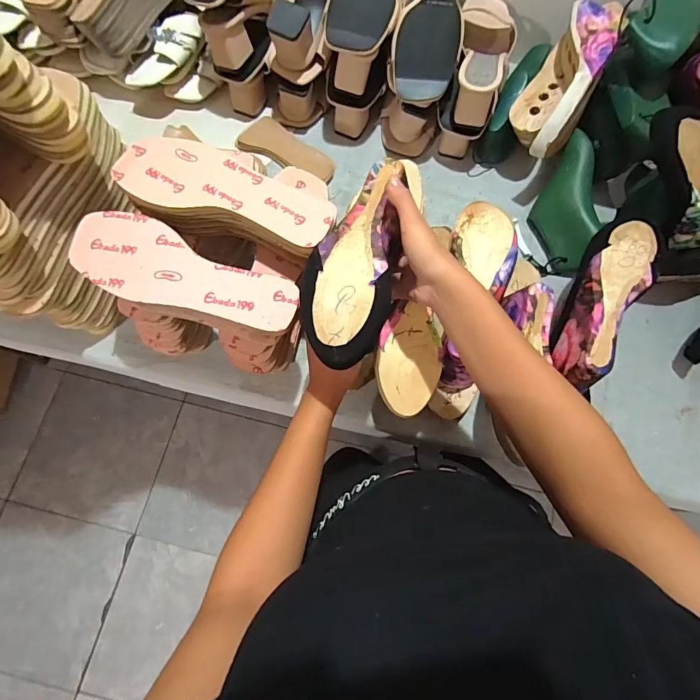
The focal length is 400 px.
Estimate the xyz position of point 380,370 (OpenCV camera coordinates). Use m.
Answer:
(0.035, 0.023, 0.456)

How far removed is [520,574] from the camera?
8.00 inches

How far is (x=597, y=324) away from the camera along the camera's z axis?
1.474 ft

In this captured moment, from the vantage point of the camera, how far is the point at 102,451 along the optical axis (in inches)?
51.84

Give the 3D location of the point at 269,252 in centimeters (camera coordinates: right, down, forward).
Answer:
(-9.4, -11.7, 47.7)

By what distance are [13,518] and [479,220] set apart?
1.569 metres

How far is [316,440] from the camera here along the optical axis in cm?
40.5

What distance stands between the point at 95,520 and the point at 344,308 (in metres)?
1.309

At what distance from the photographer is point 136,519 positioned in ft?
4.117

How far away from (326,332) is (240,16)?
0.515 m

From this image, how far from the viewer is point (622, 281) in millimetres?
457

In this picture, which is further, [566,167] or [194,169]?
[566,167]

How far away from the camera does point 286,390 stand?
0.563 m

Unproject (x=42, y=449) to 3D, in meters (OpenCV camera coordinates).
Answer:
(-0.979, 0.315, 1.338)

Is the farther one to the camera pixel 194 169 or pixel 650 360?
pixel 650 360

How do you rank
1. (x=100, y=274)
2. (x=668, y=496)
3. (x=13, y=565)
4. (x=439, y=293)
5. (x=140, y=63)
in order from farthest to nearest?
(x=13, y=565) > (x=140, y=63) > (x=668, y=496) > (x=100, y=274) > (x=439, y=293)

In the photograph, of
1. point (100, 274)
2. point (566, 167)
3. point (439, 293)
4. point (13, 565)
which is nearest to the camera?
point (439, 293)

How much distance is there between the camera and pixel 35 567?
49.45 inches

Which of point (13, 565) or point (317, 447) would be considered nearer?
point (317, 447)

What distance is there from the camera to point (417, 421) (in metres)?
0.540

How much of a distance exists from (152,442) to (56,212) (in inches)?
39.49

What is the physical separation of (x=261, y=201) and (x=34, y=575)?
1.439m

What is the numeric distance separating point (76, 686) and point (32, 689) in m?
0.159
